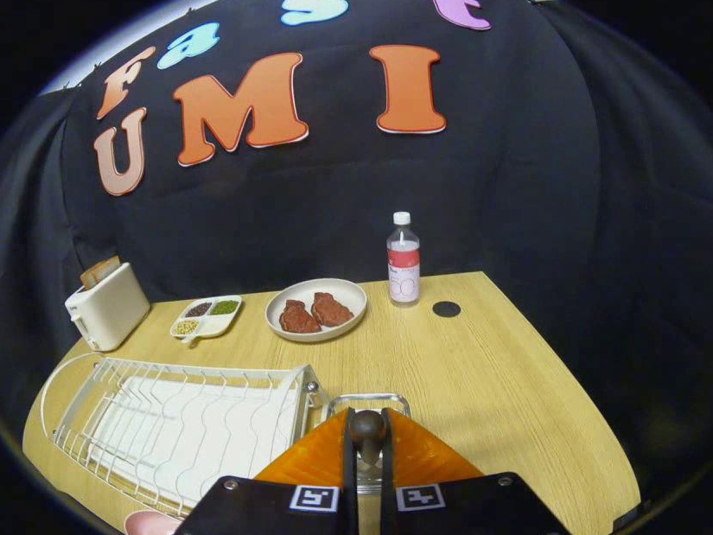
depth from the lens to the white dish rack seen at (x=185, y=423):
271 millimetres
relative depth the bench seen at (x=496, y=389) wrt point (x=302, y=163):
-282 millimetres
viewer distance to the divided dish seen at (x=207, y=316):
535 millimetres
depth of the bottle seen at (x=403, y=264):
500 millimetres
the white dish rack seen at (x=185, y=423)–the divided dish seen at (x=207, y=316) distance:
301 millimetres
